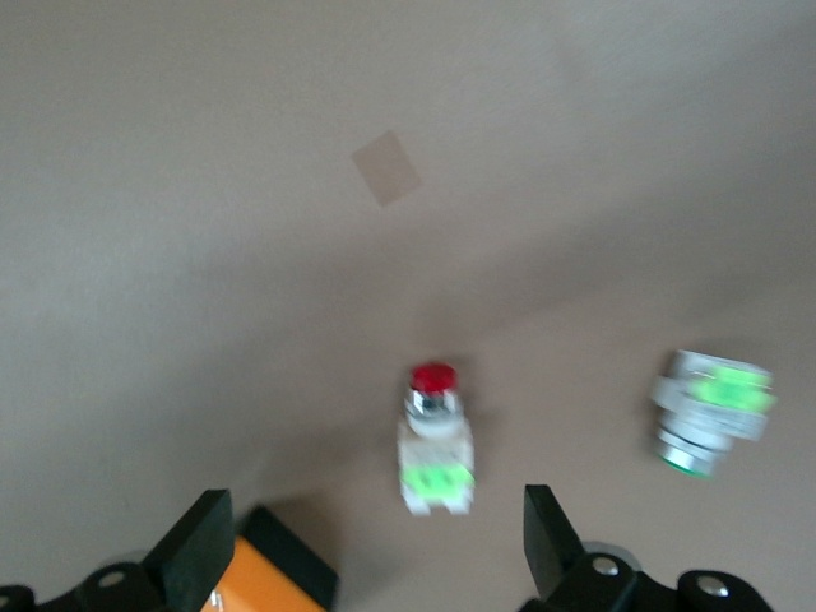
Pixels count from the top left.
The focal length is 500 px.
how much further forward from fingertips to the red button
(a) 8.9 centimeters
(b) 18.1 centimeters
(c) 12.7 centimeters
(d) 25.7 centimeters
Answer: (a) 8.9 centimeters
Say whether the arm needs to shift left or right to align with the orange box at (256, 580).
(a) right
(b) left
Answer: (b) left
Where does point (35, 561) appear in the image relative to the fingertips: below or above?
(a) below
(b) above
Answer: (a) below
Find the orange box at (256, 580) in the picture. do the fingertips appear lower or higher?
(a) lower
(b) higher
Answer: (b) higher
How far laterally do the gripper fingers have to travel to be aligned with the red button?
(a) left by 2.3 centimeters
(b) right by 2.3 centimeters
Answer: (b) right by 2.3 centimeters
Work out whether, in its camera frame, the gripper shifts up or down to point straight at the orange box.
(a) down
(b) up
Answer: (a) down
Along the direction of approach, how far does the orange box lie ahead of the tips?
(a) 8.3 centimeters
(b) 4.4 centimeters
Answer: (a) 8.3 centimeters
